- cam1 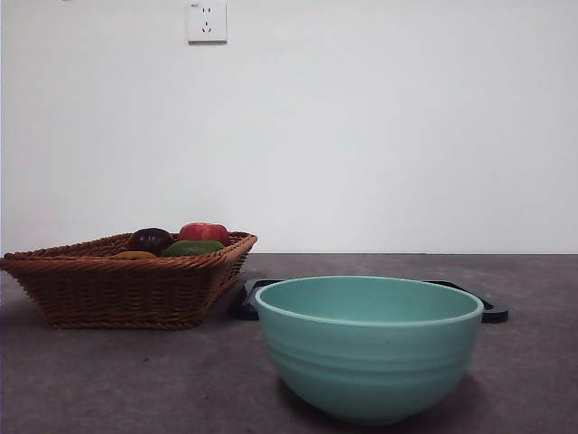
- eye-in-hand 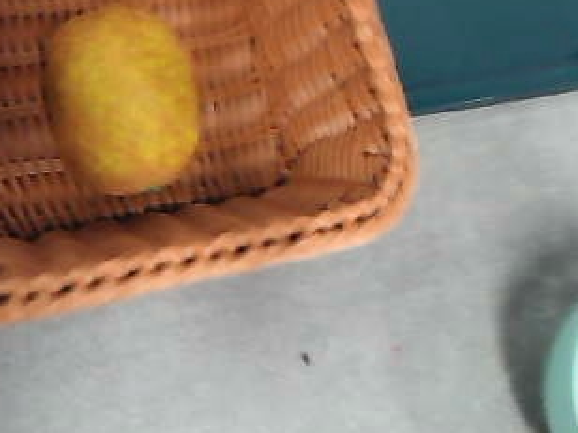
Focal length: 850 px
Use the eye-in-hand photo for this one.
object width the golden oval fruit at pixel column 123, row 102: 5.4 centimeters
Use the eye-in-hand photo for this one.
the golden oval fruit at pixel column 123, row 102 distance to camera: 30.5 centimeters
